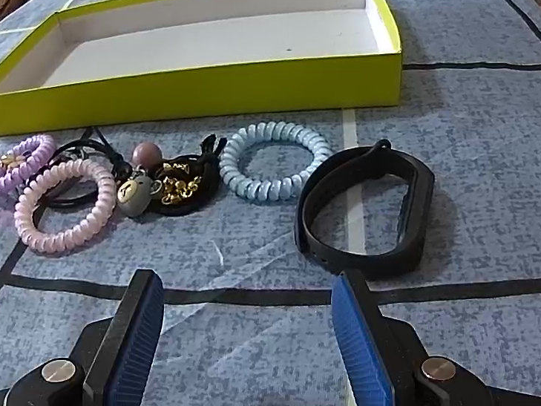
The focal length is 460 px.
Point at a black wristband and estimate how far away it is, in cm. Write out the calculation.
Position in the image: (352, 167)
Edges: (299, 197), (428, 217)
Span in the image = √((428 − 299)² + (217 − 197)²) = 131 px
Real span ≈ 5.2 cm
Depth = focal length × real span ÷ span in the image = 460 × 5.2 ÷ 131 = 18.3 cm
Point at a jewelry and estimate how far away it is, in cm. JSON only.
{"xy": [274, 190], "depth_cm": 20.0}
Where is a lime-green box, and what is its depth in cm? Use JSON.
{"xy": [298, 39], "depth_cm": 31.3}
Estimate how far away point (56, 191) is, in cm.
22.7
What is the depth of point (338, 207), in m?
0.193
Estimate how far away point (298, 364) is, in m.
0.141
